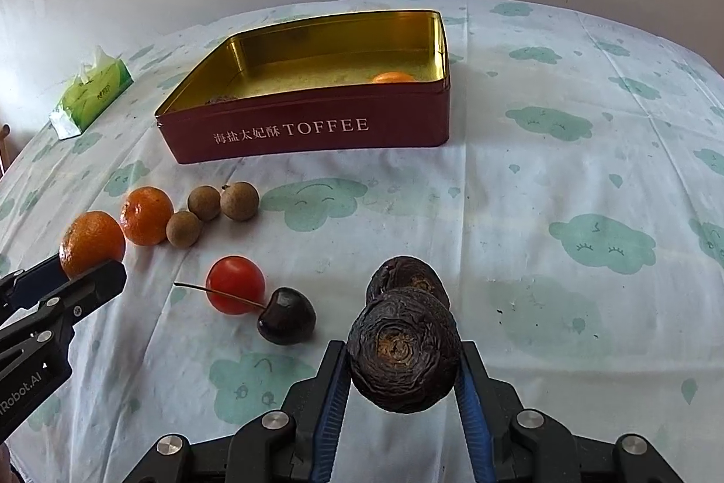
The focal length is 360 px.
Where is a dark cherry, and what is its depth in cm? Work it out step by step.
Position in the image: (287, 320)
Endpoints: (276, 344), (301, 293)
Span in the image = sqrt((301 - 276)^2 + (344 - 293)^2) = 57 px
True span ≈ 2.6 cm
Distance = focal length * true span / span in the image = 360 * 2.6 / 57 = 16.4 cm
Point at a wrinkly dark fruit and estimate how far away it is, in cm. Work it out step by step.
Position in the image: (404, 344)
Endpoints: (396, 288), (412, 411)
Span in the image = sqrt((412 - 396)^2 + (411 - 288)^2) = 124 px
True span ≈ 3.8 cm
Distance = focal length * true span / span in the image = 360 * 3.8 / 124 = 11.0 cm
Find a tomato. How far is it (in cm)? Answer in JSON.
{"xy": [235, 275], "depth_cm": 16.2}
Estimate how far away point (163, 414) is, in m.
0.146
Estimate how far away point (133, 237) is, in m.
0.192
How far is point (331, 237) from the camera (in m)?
0.204
